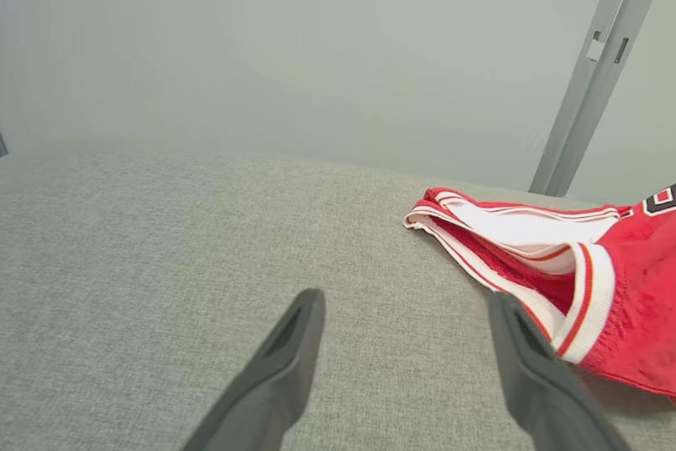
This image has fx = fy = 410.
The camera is 6.8 inches above the table.
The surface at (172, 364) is 0.0 inches above the table.
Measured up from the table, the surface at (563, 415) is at 4.3 inches.
